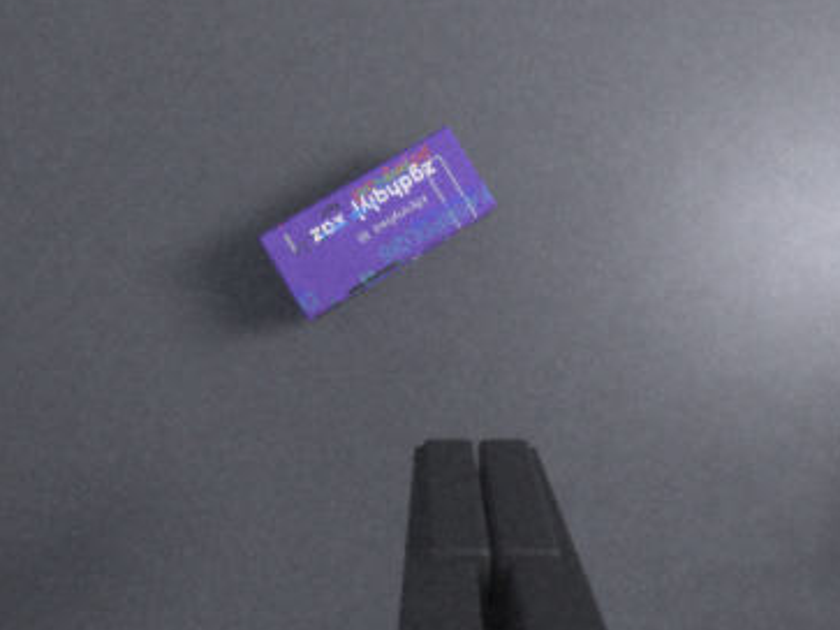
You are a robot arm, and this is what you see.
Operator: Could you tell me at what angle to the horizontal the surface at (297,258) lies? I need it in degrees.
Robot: 0
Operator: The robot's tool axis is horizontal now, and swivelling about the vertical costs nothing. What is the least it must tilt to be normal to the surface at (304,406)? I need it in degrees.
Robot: 90
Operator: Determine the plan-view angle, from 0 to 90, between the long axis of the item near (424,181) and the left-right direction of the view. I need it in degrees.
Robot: 32
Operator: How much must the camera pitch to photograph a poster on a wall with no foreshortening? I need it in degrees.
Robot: 86
